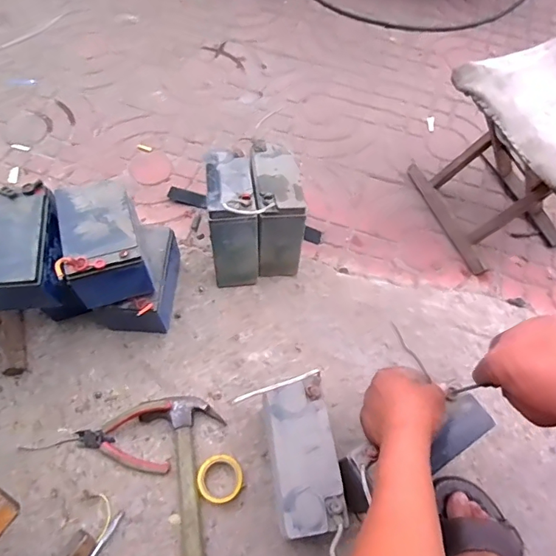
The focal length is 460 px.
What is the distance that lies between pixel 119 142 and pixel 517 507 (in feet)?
3.275

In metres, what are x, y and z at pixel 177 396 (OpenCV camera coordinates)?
(-0.152, 0.181, 0.699)

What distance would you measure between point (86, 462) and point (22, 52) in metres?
0.990

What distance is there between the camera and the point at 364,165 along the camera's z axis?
100.2 centimetres

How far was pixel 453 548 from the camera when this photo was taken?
0.601 meters

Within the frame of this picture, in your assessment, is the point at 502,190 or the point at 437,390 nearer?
the point at 437,390

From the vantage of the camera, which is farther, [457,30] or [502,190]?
[457,30]

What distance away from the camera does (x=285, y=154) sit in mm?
789

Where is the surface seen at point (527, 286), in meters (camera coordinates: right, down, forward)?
(0.478, 0.017, 0.882)

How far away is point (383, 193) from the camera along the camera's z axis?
0.973m

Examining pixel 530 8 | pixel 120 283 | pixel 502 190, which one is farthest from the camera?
pixel 530 8

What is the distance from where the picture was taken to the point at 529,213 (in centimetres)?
93.6

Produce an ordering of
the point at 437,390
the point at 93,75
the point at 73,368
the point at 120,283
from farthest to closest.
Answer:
the point at 93,75 → the point at 73,368 → the point at 120,283 → the point at 437,390

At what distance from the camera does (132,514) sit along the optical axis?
2.106 ft

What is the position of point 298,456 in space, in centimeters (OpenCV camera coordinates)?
(2.4, 20.5, 52.8)

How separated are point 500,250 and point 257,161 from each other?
0.524 meters

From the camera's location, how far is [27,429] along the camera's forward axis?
27.09 inches

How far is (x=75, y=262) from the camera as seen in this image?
0.580 m

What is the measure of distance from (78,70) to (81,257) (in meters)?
0.727

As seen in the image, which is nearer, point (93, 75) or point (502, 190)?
point (502, 190)

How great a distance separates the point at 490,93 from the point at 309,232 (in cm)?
38.8

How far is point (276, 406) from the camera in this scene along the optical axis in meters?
0.551

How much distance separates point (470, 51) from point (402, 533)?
119.2 centimetres
